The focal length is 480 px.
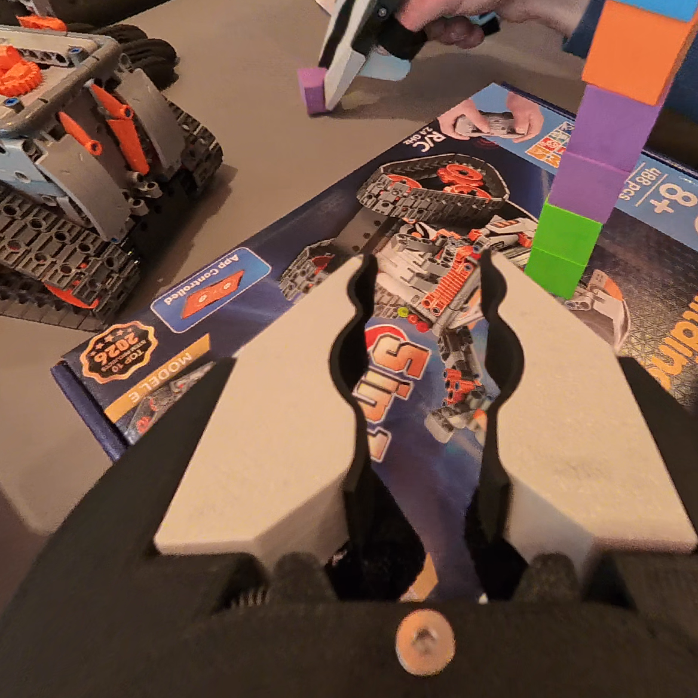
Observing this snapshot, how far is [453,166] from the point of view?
0.899ft

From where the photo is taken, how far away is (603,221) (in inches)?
6.75

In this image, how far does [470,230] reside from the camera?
0.24 m

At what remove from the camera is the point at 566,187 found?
6.71 inches

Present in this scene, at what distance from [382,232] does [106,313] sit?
0.540 feet

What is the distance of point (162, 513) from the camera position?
73mm

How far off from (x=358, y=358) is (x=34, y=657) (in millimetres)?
67

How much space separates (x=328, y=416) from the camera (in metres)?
0.08

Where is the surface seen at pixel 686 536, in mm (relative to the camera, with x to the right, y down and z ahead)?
(44, 24, 58)

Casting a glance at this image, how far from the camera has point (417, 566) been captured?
0.17m

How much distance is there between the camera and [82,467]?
269 mm

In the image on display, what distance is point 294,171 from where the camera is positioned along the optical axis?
37.7cm

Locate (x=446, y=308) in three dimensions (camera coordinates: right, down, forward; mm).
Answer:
(47, -20, 219)

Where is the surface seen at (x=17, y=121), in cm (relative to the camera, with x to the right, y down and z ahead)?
(-14.4, -10.3, 23.4)

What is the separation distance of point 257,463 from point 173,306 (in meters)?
0.18
